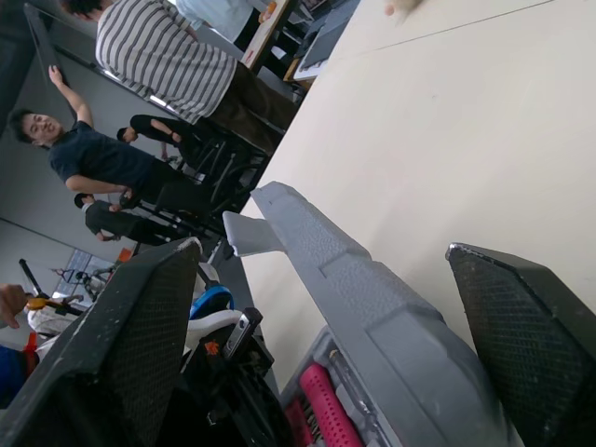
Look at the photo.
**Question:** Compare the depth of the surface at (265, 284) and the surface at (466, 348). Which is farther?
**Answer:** the surface at (265, 284)

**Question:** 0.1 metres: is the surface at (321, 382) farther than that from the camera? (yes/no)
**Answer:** yes

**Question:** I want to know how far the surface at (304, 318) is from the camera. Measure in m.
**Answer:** 0.365 metres

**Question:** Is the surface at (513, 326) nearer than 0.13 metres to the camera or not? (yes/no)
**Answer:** yes

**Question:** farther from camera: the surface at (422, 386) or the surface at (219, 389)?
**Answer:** the surface at (219, 389)

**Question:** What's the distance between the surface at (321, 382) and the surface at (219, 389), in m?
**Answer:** 0.075 metres

